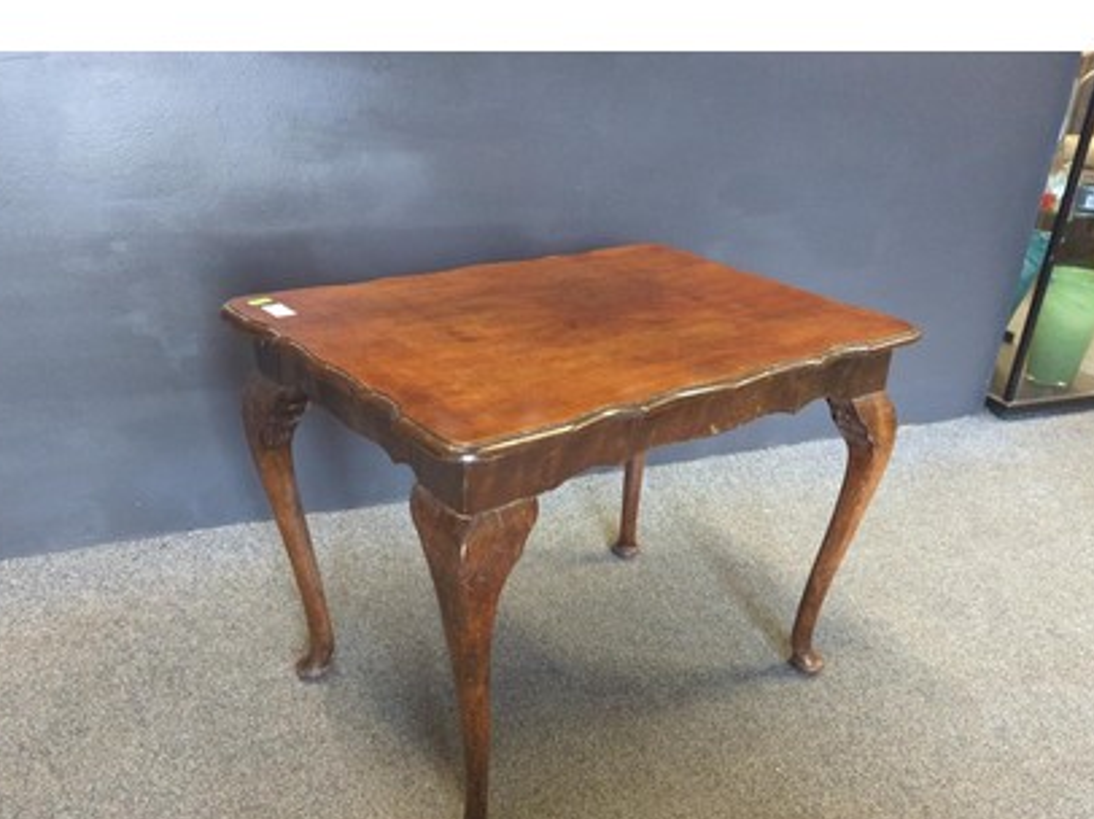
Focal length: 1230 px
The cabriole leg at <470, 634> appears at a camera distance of 1.222 m.
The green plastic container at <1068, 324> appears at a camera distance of 2.614 m.
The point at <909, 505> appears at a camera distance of 2.204 m.
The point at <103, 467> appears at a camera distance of 1.864 m.
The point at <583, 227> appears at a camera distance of 2.011 m.
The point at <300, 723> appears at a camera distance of 1.564 m.
